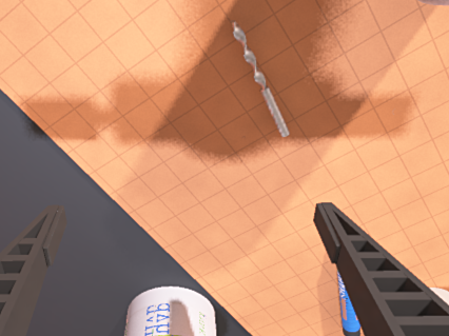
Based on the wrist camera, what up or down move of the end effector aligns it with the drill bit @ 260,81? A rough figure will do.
up: 38 mm

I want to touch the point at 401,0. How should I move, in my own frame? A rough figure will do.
right: 100 mm, up: 78 mm, forward: 63 mm

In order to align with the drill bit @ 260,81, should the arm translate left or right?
right

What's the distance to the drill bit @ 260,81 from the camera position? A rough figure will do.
220 mm

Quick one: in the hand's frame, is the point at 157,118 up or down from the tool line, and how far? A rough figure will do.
up: 14 mm

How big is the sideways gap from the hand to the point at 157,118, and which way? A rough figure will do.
left: 16 mm

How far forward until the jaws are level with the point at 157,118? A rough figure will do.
67 mm

